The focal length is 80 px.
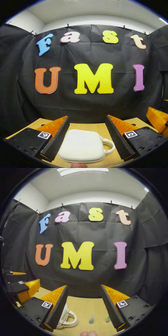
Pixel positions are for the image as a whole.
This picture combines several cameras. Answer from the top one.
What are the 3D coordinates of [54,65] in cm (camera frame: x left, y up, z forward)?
(29.6, 21.0, 69.8)

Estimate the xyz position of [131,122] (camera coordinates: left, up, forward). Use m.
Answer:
(-0.490, -0.461, 0.572)

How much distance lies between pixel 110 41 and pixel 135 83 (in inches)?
23.80

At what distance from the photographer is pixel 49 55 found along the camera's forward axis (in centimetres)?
70.4

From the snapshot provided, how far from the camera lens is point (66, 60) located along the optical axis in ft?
2.280

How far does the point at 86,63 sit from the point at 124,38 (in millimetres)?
660

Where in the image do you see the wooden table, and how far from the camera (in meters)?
(89, 127), 0.597 meters

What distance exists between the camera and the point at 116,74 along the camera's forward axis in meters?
0.666

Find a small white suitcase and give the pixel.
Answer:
(82,145)

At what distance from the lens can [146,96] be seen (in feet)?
2.106

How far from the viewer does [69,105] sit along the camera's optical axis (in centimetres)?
67.1

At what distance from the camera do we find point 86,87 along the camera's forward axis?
2.209 feet

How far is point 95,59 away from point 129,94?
53.1 centimetres

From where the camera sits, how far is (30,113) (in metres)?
0.675

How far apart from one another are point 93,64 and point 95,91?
0.288 m

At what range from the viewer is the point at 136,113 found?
2.110 feet
